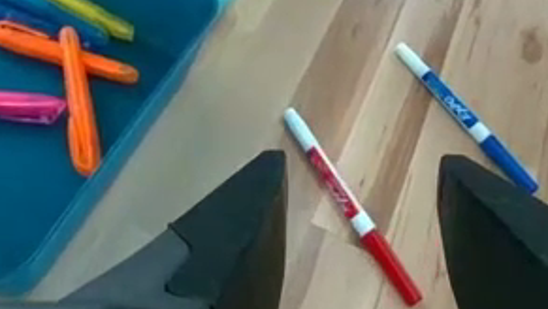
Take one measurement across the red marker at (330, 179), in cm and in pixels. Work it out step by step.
Real size ≈ 13.7 cm
Endpoints: (284, 112), (416, 302)
Apparent size = √((416 − 284)² + (302 − 112)²) = 231 px
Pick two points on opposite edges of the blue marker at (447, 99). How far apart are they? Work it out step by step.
Real size ≈ 13.6 cm
Endpoints: (398, 46), (534, 192)
Apparent size = √((534 − 398)² + (192 − 46)²) = 200 px
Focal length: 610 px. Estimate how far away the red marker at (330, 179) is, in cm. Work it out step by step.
Distance from the camera = focal length × real size ÷ apparent size = 610 × 13.7 ÷ 231 = 36.2 cm
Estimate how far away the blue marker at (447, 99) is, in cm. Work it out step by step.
Distance from the camera = focal length × real size ÷ apparent size = 610 × 13.6 ÷ 200 = 41.5 cm
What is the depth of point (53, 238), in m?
0.258
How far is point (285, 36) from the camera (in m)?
0.423
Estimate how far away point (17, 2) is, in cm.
36.4
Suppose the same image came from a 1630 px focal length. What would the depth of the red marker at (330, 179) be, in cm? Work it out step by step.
Distance from the camera = focal length × real size ÷ apparent size = 1630 × 13.7 ÷ 231 = 96.7 cm
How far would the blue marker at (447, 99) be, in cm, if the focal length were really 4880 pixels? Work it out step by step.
Distance from the camera = focal length × real size ÷ apparent size = 4880 × 13.6 ÷ 200 = 331.8 cm
